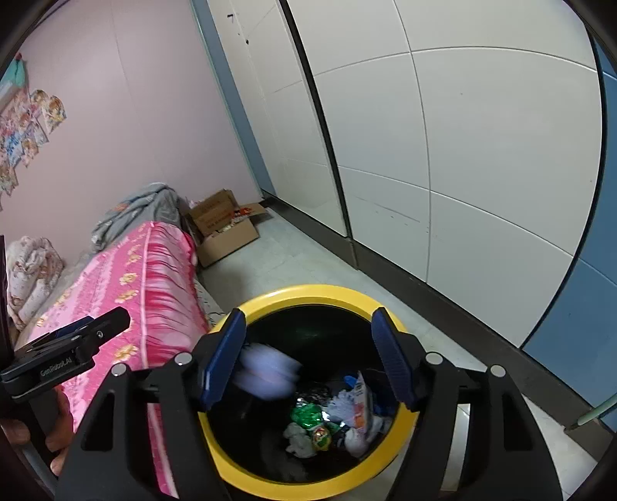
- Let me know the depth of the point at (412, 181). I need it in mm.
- 516 mm, roughly.
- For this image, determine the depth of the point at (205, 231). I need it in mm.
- Estimated at 1470 mm.
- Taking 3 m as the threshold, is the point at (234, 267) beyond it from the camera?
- Nope
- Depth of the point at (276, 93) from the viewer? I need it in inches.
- 31.2 in or so.
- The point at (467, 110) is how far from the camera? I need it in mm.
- Maybe 291 mm.
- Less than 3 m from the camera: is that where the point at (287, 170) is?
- Yep
